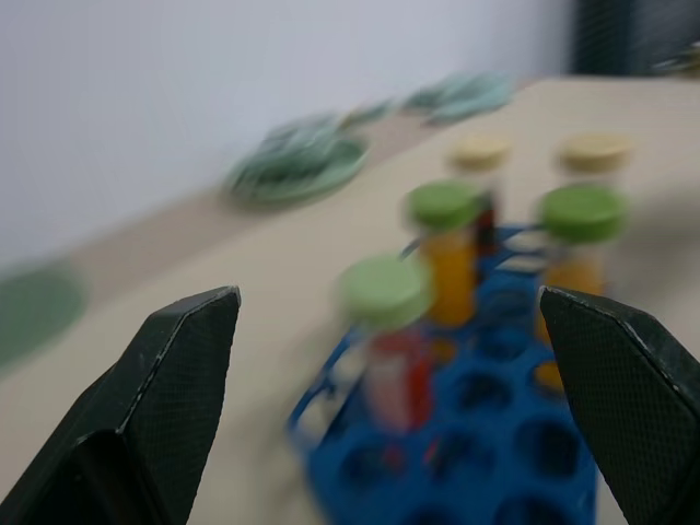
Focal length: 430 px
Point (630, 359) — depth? 6.9 centimeters
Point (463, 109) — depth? 71.7 centimeters
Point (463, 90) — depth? 73.2 centimeters
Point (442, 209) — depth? 21.2 centimeters
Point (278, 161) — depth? 55.1 centimeters
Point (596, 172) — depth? 22.8 centimeters
